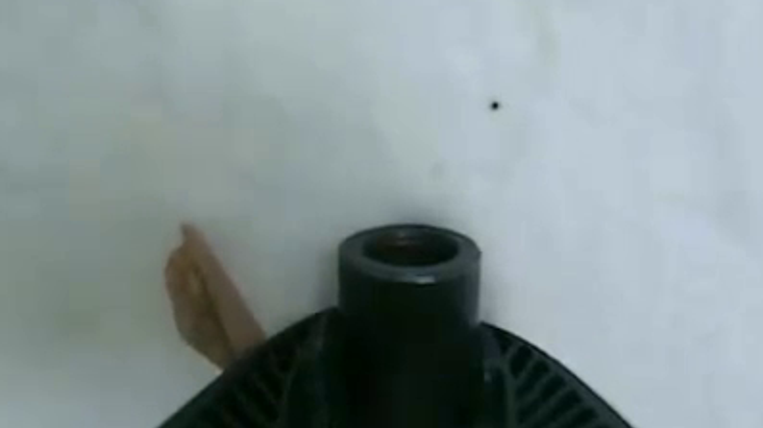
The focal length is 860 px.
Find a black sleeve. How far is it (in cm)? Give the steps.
Location: (408, 334)
Edges: (353, 369), (484, 367)
Span in the image = √((484 - 353)² + (369 - 367)²) = 131 px
Physical span ≈ 1.7 cm
Depth = focal length · physical span / span in the image = 860 · 1.7 / 131 = 11.2 cm
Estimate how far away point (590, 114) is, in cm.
10.6
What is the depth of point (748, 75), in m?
0.104
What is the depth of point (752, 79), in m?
0.104
